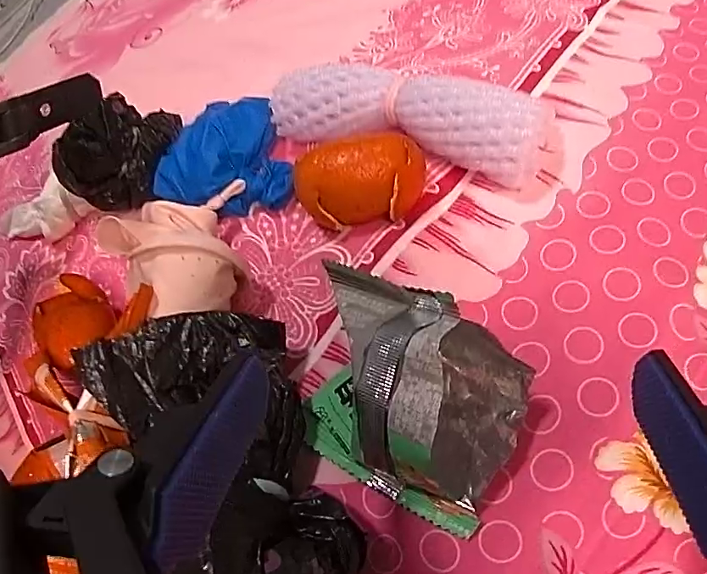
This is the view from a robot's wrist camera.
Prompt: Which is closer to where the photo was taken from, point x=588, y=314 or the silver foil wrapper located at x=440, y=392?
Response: Should be the silver foil wrapper located at x=440, y=392.

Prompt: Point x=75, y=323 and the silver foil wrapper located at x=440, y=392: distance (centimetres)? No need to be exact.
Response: It's about 18 centimeters.

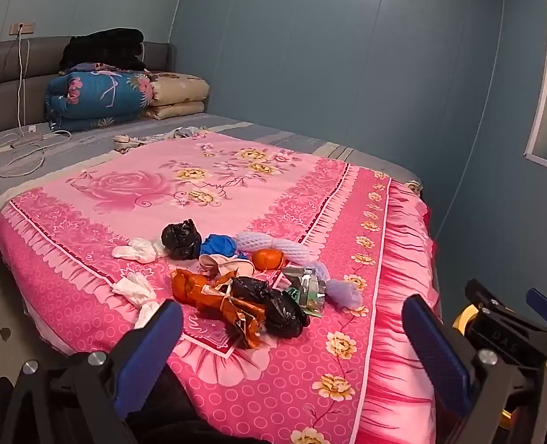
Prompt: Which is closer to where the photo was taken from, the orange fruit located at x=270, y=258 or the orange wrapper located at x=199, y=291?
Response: Should be the orange wrapper.

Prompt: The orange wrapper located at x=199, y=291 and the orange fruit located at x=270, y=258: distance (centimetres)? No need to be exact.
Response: It's about 17 centimeters.

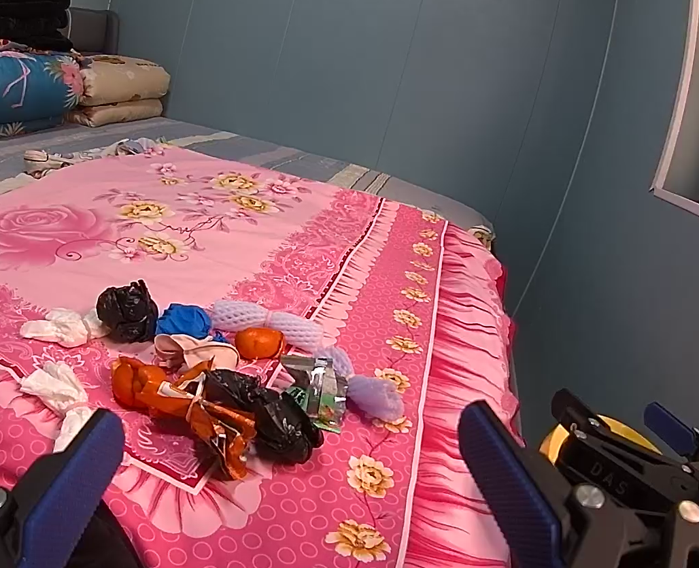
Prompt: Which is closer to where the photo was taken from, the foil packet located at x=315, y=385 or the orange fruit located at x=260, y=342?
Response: Should be the foil packet.

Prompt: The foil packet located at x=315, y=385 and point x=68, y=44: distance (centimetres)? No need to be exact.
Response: It's about 177 centimeters.

